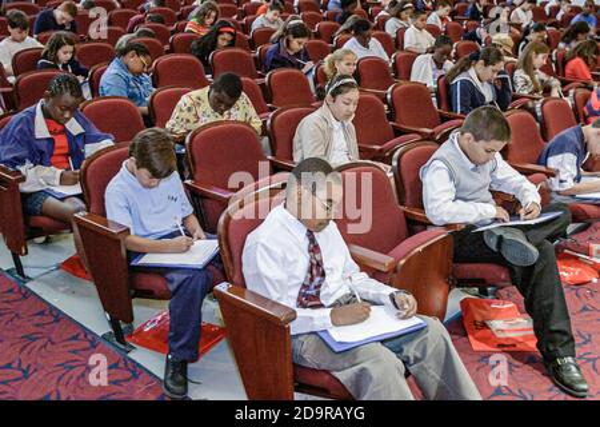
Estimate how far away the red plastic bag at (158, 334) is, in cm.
255.1
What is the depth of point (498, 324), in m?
2.63
